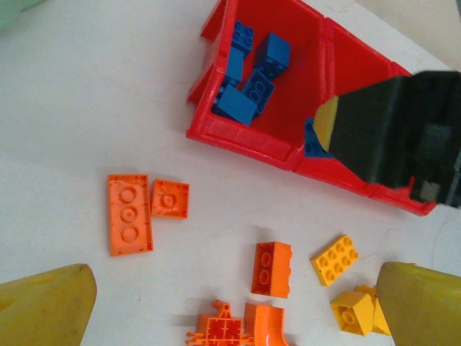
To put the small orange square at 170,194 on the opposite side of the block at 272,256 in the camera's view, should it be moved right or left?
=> right
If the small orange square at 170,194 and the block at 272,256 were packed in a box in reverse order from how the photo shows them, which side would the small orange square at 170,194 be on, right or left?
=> right
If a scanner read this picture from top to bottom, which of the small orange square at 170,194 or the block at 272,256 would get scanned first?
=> the small orange square
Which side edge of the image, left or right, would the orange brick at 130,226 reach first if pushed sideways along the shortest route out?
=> left
